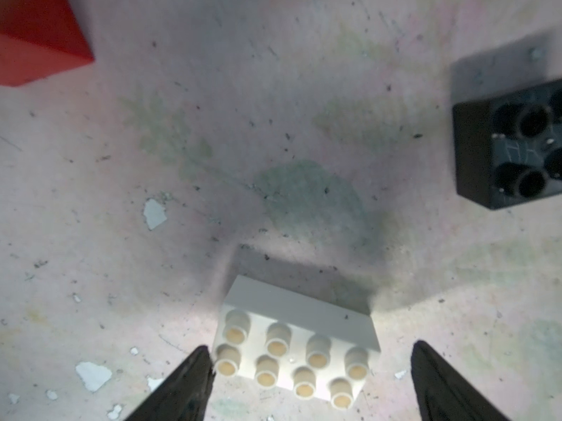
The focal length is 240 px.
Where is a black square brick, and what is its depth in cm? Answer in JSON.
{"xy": [530, 140], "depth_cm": 6.8}
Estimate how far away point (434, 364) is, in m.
0.08
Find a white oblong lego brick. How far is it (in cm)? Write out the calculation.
Pixel: (295, 346)
Endpoints: (218, 321), (369, 367)
Size in pixels = √((369 - 218)² + (367 - 321)²) = 158 px
Physical size ≈ 5.9 cm
Distance from the camera = focal length · physical size / size in pixels = 240 · 5.9 / 158 = 9.0 cm
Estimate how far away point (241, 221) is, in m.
0.10
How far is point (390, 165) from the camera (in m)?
0.09
